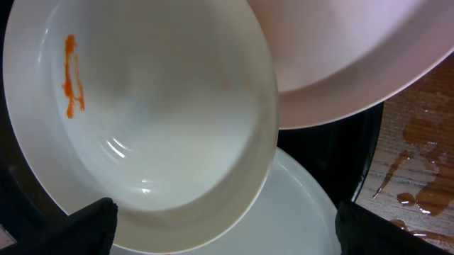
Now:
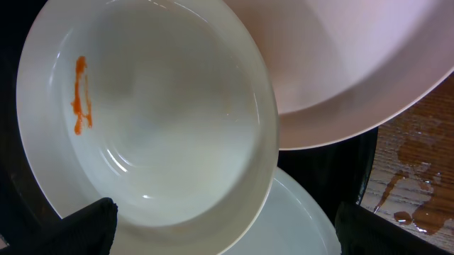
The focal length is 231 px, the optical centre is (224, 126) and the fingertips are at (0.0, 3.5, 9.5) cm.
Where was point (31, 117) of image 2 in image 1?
[21, 100]
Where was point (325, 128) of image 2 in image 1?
[327, 105]
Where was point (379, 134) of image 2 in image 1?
[384, 112]
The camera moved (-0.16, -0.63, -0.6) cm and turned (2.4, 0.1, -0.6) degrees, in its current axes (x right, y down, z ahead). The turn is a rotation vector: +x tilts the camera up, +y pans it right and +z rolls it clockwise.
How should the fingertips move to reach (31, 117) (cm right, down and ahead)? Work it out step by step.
In image 1: (21, 100)
Lens distortion: small
Corrected for the turn = (21, 100) rotated by (-2.4, -0.1, 0.6) degrees = (21, 108)
Parallax in x = 21 − 31 = -10 px
Pixels from centre = 21 − 224 = -203 px
Depth = (focal length × move right − pixels from centre × move ahead) / parallax = (231 × (-0.16) − (-203) × (-0.6)) / (-10) = (-36.96 − 121.8) / (-10) = -158.76 / (-10) = 15.9 cm
Right of the camera ≈ -13.5 cm
Down from the camera ≈ -0.7 cm
From the fingertips = (right, down, depth) − fingertips = (-13.5, -0.7, 15.9) − (0.0, 3.5, 9.5) = (-13.5, -4.2, 6.4) cm
Is that point where the fingertips would close? no
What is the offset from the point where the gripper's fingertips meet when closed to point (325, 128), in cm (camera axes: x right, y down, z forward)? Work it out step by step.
In image 1: (327, 105)
Lens distortion: small
Corrected for the turn = (327, 105) rotated by (-2.4, -0.1, 0.6) degrees = (326, 116)
Parallax in y = 116 − 128 = -12 px
Pixels from centre = 116 − 126 = -10 px
Depth = (focal length × move down − pixels from centre × move ahead) / parallax = (231 × (-0.63) − (-10) × (-0.6)) / (-12) = (-145.53 − 6) / (-12) = -151.53 / (-12) = 12.6 cm
Right of the camera = (x − centre x) × depth / focal length = (325 − 224) × 12.6 / 231 = 5.5 cm
Down from the camera = (y − centre y) × depth / focal length = (128 − 126) × 12.6 / 231 = 0.1 cm
From the fingertips = (right, down, depth) − fingertips = (5.5, 0.1, 12.6) − (0.0, 3.5, 9.5) = (5.5, -3.4, 3.1) cm
Is that point where the fingertips would close? no
